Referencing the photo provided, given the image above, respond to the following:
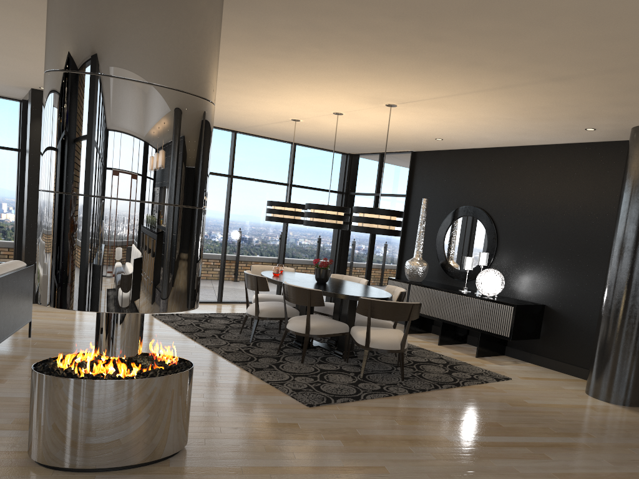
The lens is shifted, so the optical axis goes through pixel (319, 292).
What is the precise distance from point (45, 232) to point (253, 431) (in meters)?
1.86

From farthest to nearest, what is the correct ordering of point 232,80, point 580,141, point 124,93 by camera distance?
1. point 580,141
2. point 232,80
3. point 124,93

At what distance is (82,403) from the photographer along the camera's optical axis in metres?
2.91

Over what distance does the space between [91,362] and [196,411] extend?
3.94 feet

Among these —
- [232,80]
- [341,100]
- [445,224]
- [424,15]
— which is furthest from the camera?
[445,224]

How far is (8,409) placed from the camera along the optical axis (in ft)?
12.2

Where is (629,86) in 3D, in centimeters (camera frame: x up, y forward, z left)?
(155, 414, -233)

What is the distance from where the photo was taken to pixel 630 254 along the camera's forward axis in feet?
17.6

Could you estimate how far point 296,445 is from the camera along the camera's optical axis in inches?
144

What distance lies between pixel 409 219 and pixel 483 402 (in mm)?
4280

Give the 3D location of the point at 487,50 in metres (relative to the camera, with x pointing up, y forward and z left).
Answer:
(1.62, 3.69, -1.12)

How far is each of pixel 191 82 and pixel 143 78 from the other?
0.26m

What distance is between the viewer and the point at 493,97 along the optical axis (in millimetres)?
4891

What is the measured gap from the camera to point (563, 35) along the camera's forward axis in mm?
3293

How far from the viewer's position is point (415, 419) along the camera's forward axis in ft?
14.5

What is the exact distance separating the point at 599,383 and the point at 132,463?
15.2 ft

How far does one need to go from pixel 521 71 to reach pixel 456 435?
275 cm

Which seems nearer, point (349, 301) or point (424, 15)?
point (424, 15)

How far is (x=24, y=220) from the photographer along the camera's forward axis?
286 inches

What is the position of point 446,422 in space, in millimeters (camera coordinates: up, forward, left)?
(-1047, 4425, -1020)

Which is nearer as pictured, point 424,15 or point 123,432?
point 123,432

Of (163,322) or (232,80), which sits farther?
(163,322)

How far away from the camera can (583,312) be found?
21.2 feet
